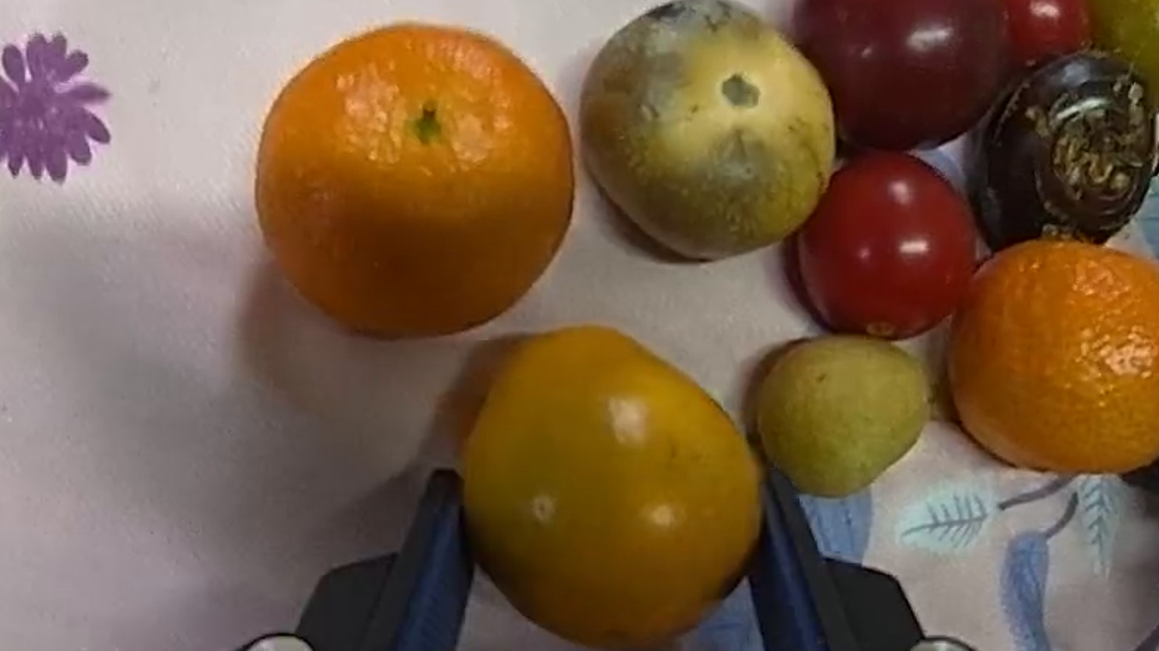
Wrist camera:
Is the breadth of the smooth yellow-orange round fruit at x=609, y=499 smaller than 7 cm? Answer: yes
Tell me how far into the scene the smooth yellow-orange round fruit at x=609, y=499 sits, measured from the camera. Answer: 10.1 cm
how far away is the small tan-green round fruit at x=838, y=406 from the smooth yellow-orange round fruit at x=609, y=499 Answer: 4.7 cm
